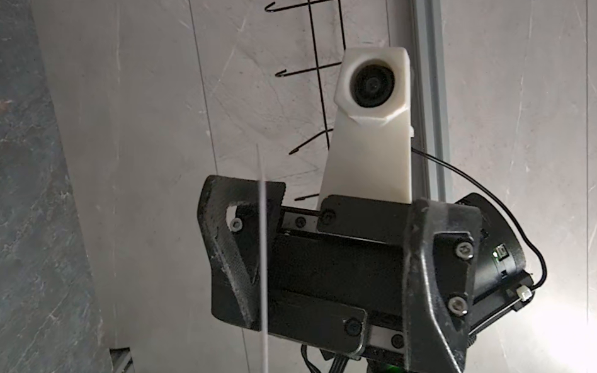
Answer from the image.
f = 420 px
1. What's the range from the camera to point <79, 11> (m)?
Maybe 0.550 m.
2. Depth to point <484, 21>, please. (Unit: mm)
Its depth is about 586 mm.
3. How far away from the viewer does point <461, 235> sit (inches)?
I'd say 6.7 in.
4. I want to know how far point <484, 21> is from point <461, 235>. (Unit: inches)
Straight line: 19.7 in.
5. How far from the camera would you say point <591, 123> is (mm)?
Point <591, 123> sits about 611 mm away.
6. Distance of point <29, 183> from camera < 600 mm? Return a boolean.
True
